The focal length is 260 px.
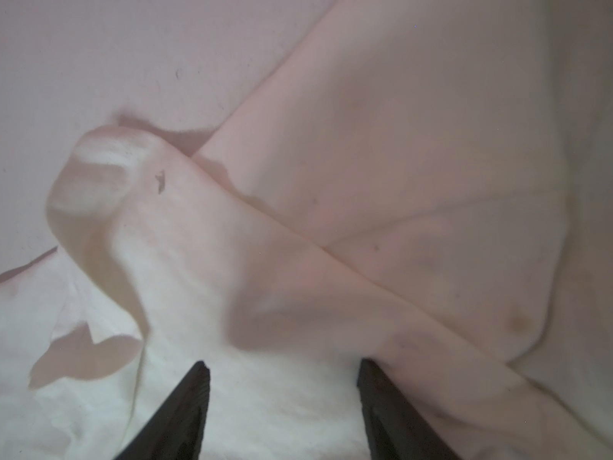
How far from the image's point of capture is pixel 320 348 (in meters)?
0.099

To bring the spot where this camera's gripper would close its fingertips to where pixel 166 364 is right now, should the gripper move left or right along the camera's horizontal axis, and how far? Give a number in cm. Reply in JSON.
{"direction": "left", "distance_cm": 5.7}

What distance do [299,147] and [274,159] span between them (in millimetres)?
11

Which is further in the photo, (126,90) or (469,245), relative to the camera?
(126,90)

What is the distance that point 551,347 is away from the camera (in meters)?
0.087

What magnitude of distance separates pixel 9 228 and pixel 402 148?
25.2cm

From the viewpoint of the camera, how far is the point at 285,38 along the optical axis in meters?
0.099

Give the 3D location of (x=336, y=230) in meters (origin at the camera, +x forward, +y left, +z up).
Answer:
(0.101, -0.011, 0.000)

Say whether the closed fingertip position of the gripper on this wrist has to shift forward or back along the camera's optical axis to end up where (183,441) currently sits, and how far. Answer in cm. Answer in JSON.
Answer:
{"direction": "back", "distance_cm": 2.6}

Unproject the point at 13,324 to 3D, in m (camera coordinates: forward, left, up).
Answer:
(0.164, 0.210, -0.064)

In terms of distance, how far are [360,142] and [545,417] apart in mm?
100

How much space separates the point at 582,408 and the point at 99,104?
0.740ft

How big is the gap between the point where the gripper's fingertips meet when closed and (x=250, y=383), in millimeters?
22

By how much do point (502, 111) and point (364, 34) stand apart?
0.050 metres

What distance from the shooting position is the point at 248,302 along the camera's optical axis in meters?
0.105

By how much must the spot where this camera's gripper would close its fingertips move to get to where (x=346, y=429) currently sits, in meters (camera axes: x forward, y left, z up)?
(0.010, -0.026, -0.023)

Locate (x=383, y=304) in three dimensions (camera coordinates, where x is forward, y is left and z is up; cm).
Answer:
(9.6, -2.7, -2.5)

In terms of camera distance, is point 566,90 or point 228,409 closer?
point 566,90

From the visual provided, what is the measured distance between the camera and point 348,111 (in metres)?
0.096

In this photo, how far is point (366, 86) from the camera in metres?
0.093

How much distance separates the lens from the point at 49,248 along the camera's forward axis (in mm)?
148

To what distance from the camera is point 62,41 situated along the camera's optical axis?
0.430 feet

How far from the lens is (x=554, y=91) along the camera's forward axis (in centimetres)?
8.1

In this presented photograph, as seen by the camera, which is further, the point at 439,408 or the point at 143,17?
the point at 143,17

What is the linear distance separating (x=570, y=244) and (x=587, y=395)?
4.2cm
